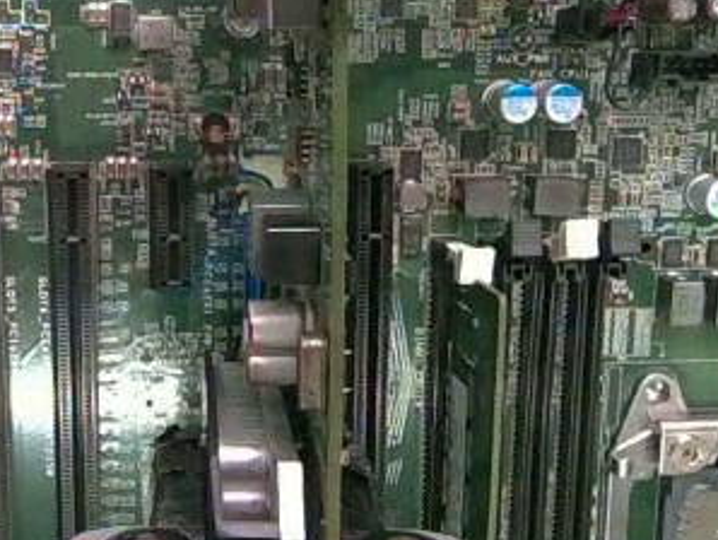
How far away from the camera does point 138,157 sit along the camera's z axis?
0.192 m

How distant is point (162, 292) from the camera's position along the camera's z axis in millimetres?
200

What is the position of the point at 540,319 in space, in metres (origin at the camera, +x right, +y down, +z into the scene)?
(0.038, 0.010, 0.215)

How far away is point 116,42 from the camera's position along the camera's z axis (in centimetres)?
18.5

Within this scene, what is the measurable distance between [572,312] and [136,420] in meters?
0.097

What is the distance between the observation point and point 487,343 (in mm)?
187

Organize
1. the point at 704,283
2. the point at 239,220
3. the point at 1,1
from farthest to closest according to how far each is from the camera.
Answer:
the point at 704,283 → the point at 239,220 → the point at 1,1

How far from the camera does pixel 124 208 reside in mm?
194

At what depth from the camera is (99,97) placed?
18.8 centimetres

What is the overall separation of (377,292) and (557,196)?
0.142ft

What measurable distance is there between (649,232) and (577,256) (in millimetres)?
30

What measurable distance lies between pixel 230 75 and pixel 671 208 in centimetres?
10.0

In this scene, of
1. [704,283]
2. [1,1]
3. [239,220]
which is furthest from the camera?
[704,283]

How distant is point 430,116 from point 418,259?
31 millimetres

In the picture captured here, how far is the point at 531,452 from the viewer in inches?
8.74

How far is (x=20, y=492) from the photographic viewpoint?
0.664ft

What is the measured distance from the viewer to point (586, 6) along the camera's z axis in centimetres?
19.3

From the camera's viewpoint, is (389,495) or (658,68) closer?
(658,68)

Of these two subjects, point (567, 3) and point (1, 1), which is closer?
point (1, 1)

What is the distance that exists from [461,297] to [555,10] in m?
0.063

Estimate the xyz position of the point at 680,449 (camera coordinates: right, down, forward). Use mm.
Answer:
(70, 39, 227)

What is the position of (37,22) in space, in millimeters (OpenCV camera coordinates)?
(-65, -50, 181)

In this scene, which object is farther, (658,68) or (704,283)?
(704,283)
